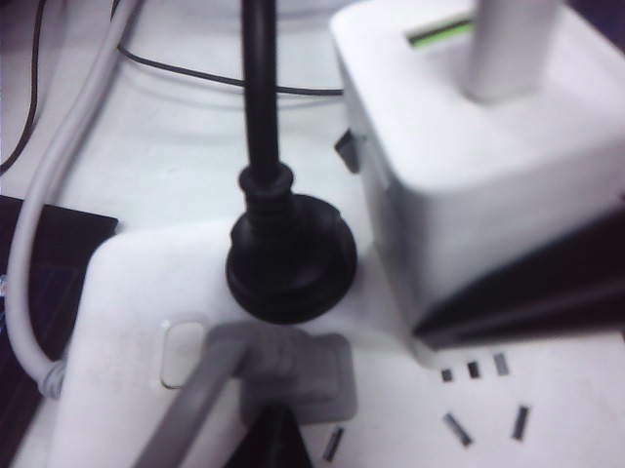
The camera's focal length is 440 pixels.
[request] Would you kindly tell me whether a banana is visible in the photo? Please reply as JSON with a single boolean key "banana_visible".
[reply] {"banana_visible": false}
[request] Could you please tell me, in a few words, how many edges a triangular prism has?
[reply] Nine edges
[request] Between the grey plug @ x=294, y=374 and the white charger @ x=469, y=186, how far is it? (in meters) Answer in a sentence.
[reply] It's about 0.065m.
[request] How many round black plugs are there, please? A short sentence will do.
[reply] There is one round black plug.
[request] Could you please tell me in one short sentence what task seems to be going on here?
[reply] The robot seems to be plugging in or unplugging something at a power strip.
